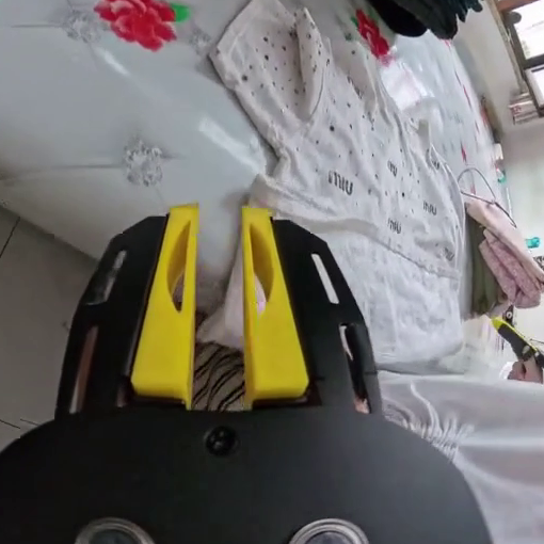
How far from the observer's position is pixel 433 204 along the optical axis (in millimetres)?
617

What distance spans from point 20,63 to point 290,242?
23.2 cm

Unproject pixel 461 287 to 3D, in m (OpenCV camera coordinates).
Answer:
(0.556, 0.067, 0.805)

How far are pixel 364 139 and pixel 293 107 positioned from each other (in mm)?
151

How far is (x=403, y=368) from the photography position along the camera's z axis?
0.525m

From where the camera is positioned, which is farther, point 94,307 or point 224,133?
point 224,133

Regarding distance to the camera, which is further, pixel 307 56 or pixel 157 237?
pixel 307 56

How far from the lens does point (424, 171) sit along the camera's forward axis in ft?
1.971

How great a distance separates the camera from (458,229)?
672 millimetres

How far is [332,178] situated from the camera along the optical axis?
14.05 inches

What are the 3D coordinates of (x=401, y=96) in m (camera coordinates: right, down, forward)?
(0.315, -0.385, 0.585)

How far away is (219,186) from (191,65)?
0.408 ft

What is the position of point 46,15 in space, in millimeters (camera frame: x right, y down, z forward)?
(-178, -198, 134)

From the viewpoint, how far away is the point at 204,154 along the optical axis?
244mm

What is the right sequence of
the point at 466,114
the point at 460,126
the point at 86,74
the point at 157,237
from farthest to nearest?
the point at 466,114
the point at 460,126
the point at 86,74
the point at 157,237

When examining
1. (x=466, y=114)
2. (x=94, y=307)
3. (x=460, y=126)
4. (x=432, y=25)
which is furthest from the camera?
(x=466, y=114)

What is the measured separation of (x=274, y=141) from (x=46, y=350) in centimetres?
102.4

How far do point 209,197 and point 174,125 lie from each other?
70 mm

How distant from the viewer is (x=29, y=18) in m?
0.125

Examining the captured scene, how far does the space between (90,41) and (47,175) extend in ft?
0.392

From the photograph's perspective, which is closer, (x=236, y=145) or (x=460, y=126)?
(x=236, y=145)

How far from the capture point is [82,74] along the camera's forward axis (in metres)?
0.165

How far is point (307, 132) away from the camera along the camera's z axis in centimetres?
33.3
